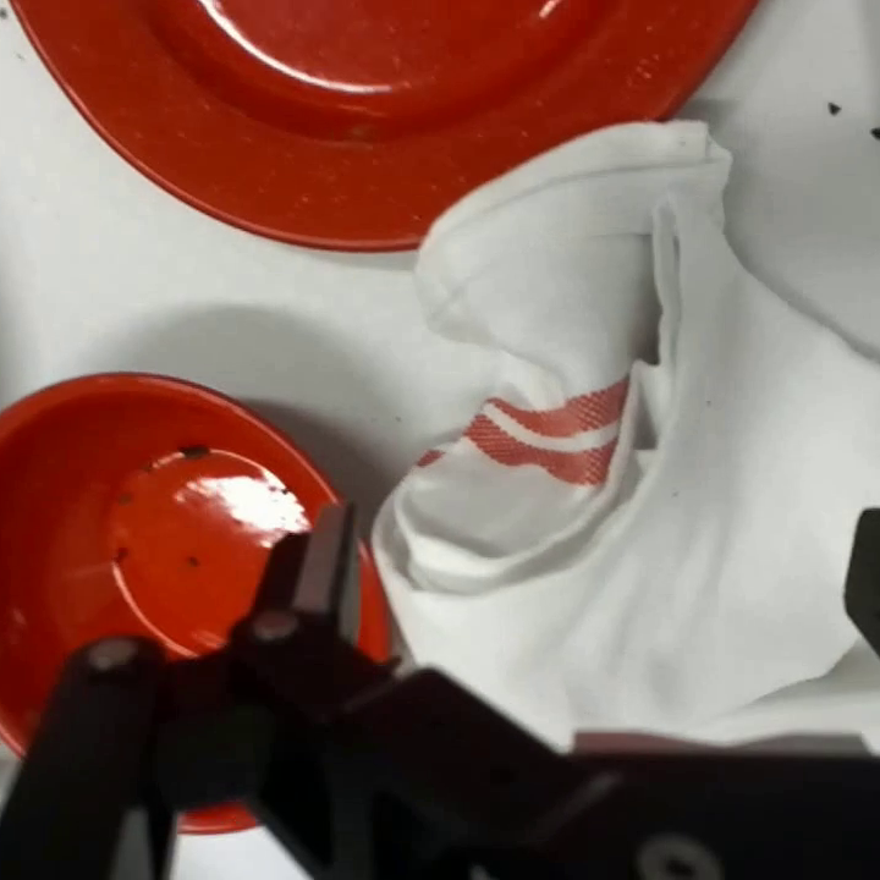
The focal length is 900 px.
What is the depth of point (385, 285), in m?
0.32
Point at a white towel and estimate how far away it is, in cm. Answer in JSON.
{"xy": [612, 535], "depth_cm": 28.0}
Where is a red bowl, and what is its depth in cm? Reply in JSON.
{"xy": [130, 490], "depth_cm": 34.6}
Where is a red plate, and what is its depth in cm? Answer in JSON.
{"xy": [319, 114], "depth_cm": 29.9}
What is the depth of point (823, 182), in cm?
28.0
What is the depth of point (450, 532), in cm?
29.9
